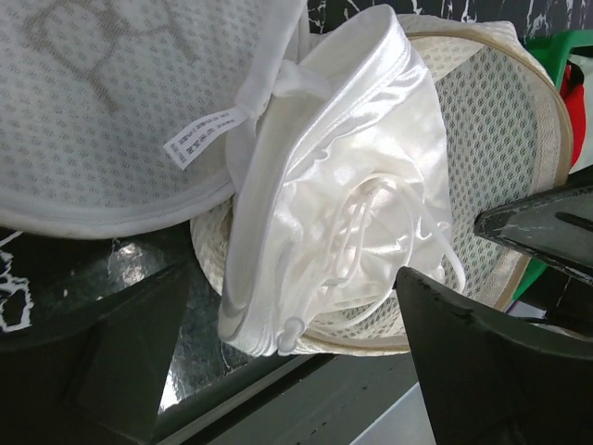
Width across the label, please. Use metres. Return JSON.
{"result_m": 0.011}
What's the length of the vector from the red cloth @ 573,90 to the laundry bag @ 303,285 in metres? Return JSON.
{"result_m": 0.366}
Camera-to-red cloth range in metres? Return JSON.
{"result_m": 0.350}
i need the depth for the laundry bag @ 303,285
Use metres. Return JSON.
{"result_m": 0.156}
